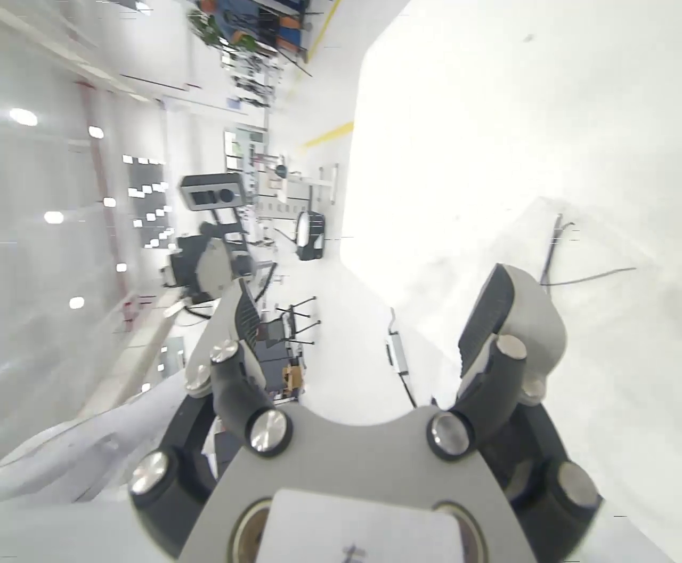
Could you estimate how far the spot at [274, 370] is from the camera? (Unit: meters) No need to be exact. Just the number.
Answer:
4.25
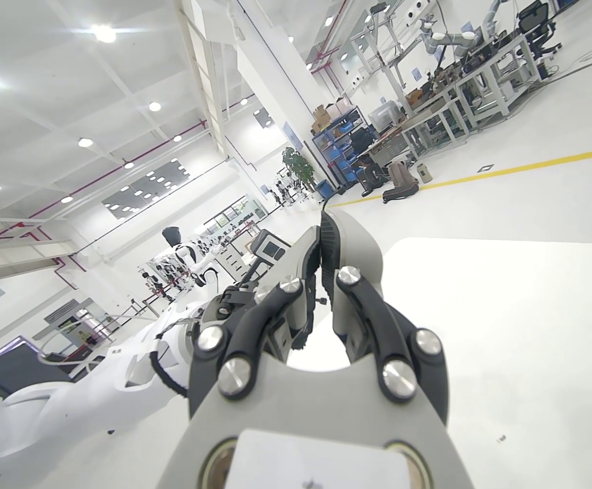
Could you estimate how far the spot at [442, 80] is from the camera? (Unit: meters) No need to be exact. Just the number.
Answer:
2.94
